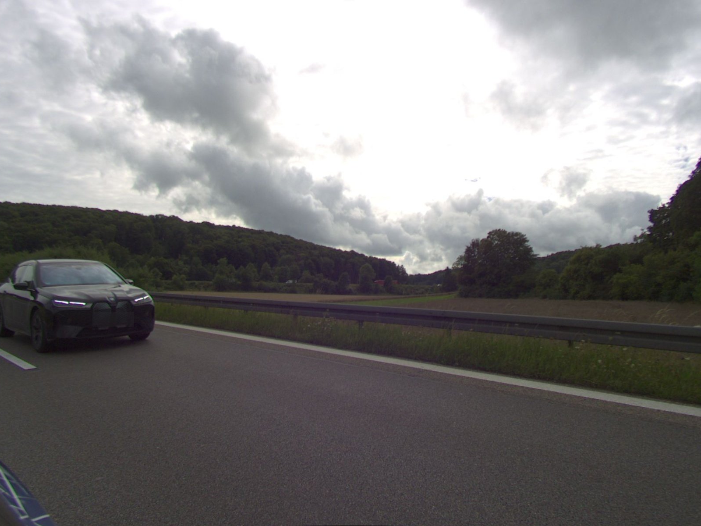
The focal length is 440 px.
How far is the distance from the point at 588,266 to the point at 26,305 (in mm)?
72873

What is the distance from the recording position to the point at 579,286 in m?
74.5

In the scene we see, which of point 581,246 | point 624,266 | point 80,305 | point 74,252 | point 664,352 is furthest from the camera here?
point 581,246

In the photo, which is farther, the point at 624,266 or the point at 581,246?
the point at 581,246

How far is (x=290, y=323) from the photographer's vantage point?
991 centimetres

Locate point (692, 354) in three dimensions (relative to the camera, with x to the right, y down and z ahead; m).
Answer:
(4.29, 1.12, 5.49)

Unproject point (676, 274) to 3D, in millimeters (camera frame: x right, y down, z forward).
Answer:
(40540, 1387, 54347)

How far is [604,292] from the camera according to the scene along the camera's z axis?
6356 centimetres

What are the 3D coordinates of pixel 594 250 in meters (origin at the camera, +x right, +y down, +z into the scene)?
(43.65, -2.16, 78.07)

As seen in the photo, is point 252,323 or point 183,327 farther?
point 183,327

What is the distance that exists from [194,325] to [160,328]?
0.85m

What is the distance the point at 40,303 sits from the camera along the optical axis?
31.3 feet

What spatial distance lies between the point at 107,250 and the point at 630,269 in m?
63.4

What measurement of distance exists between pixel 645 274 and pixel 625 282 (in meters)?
2.91

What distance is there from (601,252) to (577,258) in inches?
156

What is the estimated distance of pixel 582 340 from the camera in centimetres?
603

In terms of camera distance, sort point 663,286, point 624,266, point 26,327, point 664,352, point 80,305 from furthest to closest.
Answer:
point 624,266 → point 663,286 → point 80,305 → point 26,327 → point 664,352

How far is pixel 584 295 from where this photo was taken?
66.8m

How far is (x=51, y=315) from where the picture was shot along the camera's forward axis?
9647 millimetres

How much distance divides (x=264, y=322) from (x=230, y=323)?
1.19 m

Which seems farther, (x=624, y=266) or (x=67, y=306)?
(x=624, y=266)

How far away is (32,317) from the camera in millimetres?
9429

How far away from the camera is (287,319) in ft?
33.6
